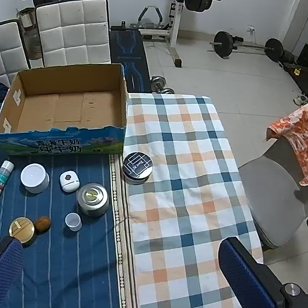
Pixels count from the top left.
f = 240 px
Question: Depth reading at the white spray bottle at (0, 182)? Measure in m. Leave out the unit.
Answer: 0.533

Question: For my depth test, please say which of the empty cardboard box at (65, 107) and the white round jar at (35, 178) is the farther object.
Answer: empty cardboard box

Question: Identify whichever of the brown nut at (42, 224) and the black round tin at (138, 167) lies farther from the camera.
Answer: black round tin

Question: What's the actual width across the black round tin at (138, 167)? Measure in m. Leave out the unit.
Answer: 0.073

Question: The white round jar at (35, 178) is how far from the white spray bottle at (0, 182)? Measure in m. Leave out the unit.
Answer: 0.101

